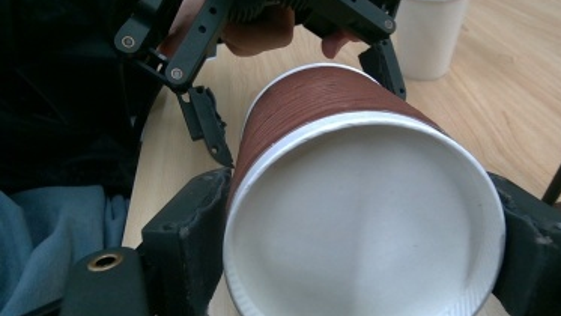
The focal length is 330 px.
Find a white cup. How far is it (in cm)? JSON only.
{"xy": [430, 17], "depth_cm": 29.7}
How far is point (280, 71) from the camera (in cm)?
39.9
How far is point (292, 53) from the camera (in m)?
0.422
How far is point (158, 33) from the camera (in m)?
0.157
